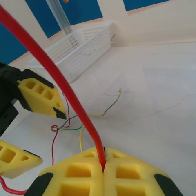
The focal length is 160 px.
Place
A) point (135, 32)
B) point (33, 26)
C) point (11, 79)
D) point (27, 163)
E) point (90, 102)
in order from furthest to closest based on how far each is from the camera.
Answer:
point (33, 26) → point (135, 32) → point (90, 102) → point (11, 79) → point (27, 163)

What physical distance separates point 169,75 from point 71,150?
0.307 metres

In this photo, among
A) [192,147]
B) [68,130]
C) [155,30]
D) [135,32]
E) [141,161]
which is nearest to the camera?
[141,161]

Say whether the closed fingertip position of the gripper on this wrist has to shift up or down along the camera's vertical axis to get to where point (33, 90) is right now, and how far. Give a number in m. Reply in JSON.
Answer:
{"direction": "up", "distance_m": 0.042}

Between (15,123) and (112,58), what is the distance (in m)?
0.429

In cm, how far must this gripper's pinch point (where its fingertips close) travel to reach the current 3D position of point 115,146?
23.1

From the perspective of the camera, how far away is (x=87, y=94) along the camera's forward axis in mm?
503

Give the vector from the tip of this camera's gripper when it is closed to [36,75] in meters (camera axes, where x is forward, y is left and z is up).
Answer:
(0.099, 0.077, 0.060)

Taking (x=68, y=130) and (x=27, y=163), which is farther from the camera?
(x=68, y=130)

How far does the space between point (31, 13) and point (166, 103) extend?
0.743 m

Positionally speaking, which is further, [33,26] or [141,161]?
[33,26]

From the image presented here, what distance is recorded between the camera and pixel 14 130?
51.7 cm

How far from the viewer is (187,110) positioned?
0.310 metres

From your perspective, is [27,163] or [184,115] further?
[184,115]

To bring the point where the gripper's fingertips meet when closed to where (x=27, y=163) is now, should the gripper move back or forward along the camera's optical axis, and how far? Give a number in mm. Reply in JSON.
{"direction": "forward", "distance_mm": 53}

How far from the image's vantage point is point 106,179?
2.40 inches

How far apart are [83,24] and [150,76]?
0.517 m

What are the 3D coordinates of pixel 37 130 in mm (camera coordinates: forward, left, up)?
(466, 175, -94)

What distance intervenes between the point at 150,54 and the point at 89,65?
0.240 m

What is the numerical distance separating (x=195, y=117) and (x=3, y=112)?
1.025ft

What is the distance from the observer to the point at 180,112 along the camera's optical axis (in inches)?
12.30

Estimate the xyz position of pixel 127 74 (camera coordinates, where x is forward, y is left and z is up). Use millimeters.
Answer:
(502, -93, 75)

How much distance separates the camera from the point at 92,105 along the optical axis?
0.450 meters

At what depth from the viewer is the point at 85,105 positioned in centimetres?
46.6

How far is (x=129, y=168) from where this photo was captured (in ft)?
0.236

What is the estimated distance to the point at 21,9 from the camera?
0.724 metres

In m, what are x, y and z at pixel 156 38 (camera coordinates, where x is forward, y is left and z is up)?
(0.600, -0.220, 0.223)
